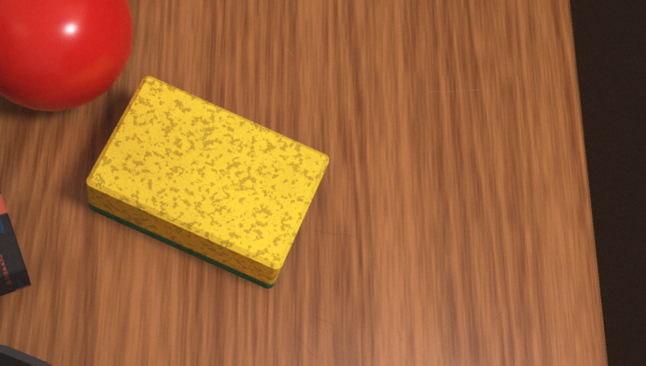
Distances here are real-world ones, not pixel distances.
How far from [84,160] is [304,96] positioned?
4.14 inches

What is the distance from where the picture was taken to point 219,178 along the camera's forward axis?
0.440 meters

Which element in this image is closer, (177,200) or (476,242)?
(177,200)

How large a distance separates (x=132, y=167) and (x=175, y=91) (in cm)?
4.0

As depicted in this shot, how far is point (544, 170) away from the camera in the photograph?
50.2cm

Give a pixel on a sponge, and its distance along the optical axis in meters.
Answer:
(206, 181), 0.438 meters

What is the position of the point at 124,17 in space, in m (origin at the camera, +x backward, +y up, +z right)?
(-0.443, 0.069, -0.083)

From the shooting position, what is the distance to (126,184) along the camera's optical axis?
1.417 feet

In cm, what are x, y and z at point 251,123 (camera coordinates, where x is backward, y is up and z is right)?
(-45.2, 2.5, -3.1)

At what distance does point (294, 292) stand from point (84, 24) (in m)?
0.143

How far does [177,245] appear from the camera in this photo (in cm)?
45.3

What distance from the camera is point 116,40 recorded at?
0.438 metres

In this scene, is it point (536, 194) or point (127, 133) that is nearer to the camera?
point (127, 133)

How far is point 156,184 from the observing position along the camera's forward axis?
0.434 meters

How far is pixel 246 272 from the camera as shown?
1.470ft

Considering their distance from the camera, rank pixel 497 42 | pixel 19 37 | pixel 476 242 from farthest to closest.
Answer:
pixel 497 42
pixel 476 242
pixel 19 37

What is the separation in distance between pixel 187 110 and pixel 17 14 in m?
0.079

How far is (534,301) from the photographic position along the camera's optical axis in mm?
476
